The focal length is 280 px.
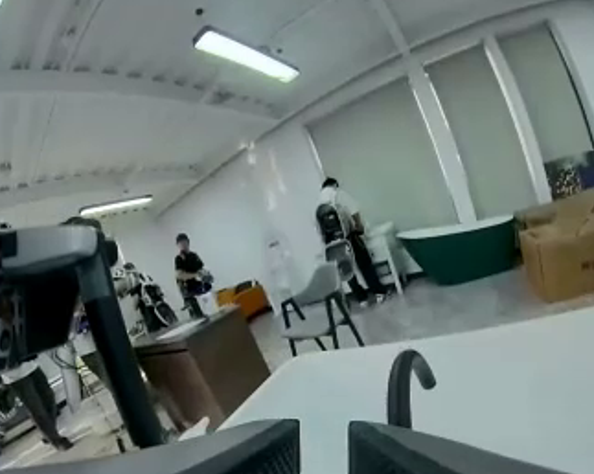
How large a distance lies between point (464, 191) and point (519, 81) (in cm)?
153.3

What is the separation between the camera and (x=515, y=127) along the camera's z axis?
2.73 meters

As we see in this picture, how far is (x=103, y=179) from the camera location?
12.643 feet

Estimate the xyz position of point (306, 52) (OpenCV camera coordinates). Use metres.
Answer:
(0.070, -2.102, 2.984)

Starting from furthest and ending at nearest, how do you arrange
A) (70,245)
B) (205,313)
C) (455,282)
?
1. (455,282)
2. (205,313)
3. (70,245)

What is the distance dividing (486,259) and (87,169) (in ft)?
16.81

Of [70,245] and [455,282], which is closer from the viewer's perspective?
[70,245]

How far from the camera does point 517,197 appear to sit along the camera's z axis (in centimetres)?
283.4

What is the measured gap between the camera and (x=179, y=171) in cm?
497.3

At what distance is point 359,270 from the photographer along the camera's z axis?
10.585ft

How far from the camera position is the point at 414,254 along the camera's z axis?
2.95 meters

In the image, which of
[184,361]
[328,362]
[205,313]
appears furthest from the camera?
[205,313]

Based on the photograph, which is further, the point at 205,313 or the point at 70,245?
the point at 205,313

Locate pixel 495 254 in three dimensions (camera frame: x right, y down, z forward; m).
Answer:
(2.034, 0.116, 2.479)

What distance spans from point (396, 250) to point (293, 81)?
2566 millimetres

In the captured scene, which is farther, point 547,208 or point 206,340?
point 547,208

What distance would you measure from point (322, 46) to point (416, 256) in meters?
2.58

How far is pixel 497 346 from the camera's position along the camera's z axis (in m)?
0.66

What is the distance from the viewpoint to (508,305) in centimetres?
181.9

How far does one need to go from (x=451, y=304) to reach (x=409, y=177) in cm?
189.6

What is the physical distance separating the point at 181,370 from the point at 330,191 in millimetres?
2307

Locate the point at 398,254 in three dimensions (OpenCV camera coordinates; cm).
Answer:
(129.8, 20.2, 345.7)

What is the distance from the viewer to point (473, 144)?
304.9 cm
